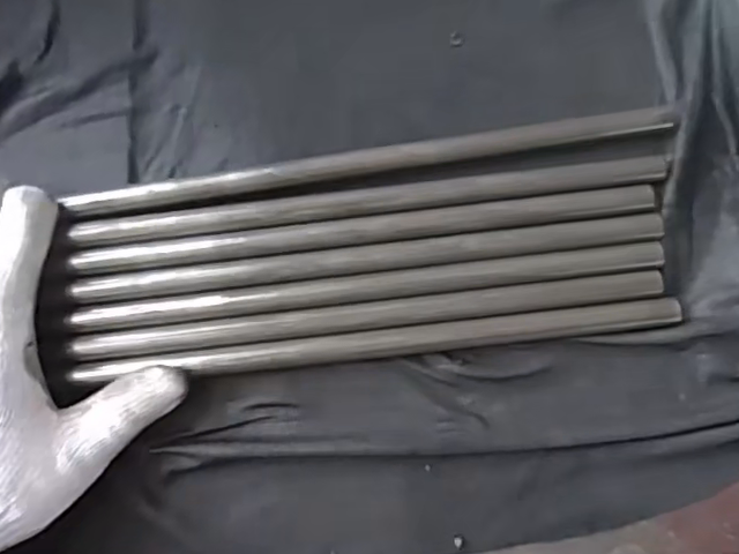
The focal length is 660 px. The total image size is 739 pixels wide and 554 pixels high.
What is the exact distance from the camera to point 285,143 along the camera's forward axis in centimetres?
35.0

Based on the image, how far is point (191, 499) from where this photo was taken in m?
0.32

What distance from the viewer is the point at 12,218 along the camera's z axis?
0.31 meters

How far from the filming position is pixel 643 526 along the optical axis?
31.5cm

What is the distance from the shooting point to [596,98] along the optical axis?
0.34m

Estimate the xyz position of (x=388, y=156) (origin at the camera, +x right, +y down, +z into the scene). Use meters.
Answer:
(0.010, -0.060, 0.331)

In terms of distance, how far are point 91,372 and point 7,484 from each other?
0.06m

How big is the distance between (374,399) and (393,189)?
4.11 inches

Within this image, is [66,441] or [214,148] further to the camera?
[214,148]

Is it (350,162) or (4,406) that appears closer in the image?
(4,406)

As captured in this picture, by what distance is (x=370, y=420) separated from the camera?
323 millimetres

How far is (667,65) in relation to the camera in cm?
34.4

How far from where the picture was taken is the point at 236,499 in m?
0.32

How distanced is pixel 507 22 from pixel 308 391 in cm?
22.0

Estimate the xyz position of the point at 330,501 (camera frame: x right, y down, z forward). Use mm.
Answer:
(-19, 108, 319)

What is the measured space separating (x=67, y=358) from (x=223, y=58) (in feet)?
0.57

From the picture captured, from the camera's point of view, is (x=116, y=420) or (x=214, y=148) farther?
(x=214, y=148)

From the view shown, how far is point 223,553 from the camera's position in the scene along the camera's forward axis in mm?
322

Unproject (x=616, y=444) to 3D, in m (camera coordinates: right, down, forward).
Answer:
(0.118, 0.080, 0.317)

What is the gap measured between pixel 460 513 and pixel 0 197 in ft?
0.88

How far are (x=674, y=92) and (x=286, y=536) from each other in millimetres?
297
